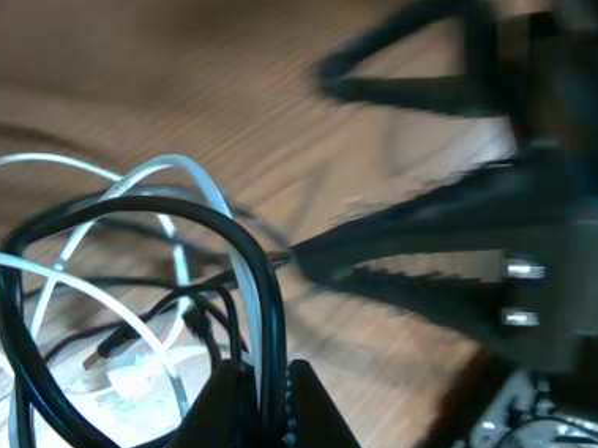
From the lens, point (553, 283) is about 13 cm away.
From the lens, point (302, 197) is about 33 cm away.
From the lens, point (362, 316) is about 35 cm away.
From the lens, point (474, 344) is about 40 cm away.
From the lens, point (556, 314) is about 14 cm away.
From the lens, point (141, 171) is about 27 cm away.
